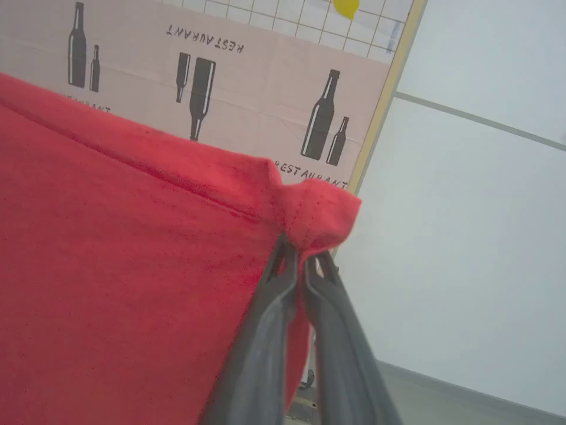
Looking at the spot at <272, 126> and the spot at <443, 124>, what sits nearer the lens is the spot at <272, 126>.
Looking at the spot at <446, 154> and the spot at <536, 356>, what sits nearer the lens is the spot at <446, 154>.
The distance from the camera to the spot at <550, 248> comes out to 79.0 cm.
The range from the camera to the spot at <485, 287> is 85.6 cm.
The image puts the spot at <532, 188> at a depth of 75.6 cm.
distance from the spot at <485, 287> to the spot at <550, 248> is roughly 20.6 cm
